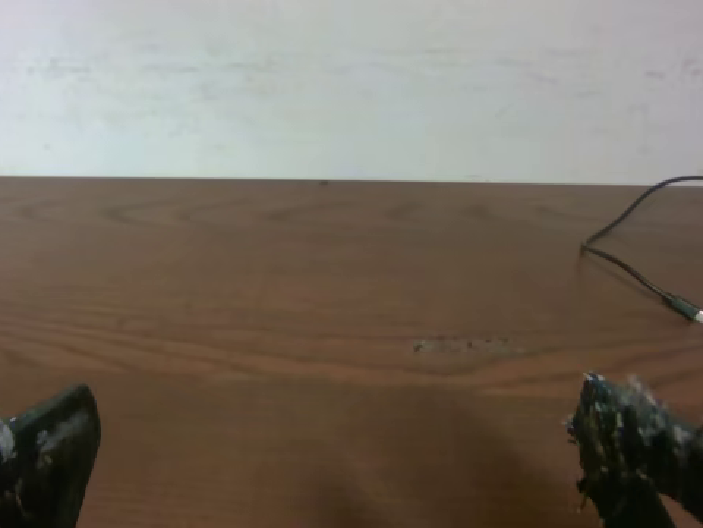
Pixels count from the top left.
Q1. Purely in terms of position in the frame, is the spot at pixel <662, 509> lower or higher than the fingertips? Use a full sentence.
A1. The spot at pixel <662, 509> is lower in the frame.

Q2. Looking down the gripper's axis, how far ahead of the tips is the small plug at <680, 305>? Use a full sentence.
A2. Looking down the gripper's axis, the fingertips are behind the small plug at <680, 305> by 0.257 m.

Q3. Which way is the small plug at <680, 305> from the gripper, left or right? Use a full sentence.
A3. Relative to the end effector, the small plug at <680, 305> falls on the right.

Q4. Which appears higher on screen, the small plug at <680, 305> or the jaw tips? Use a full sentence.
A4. The small plug at <680, 305> is higher in the picture.

